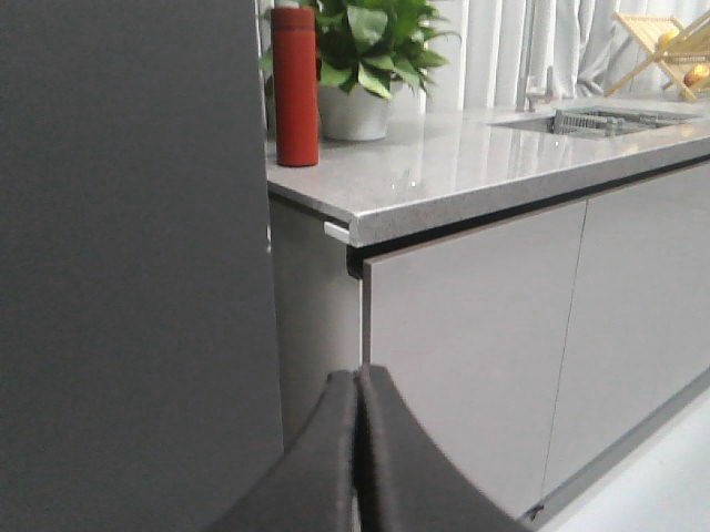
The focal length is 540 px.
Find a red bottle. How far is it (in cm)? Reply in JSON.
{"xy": [294, 85], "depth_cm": 81.0}
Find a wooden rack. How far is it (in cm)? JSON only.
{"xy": [670, 50], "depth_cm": 184.3}
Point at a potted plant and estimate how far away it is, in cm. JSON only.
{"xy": [361, 62], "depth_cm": 97.7}
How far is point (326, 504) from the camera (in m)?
0.067
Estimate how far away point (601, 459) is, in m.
1.392
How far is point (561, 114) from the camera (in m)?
1.595
